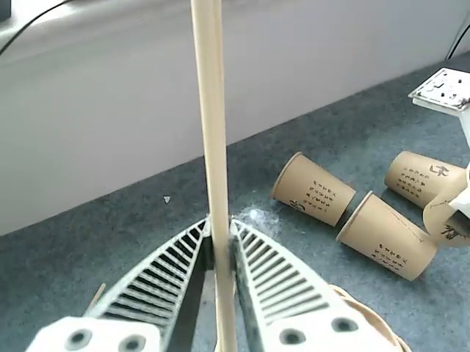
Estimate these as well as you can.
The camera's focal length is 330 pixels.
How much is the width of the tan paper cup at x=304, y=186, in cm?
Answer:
Around 5.9 cm
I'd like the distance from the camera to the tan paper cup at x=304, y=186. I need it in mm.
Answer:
Around 413 mm
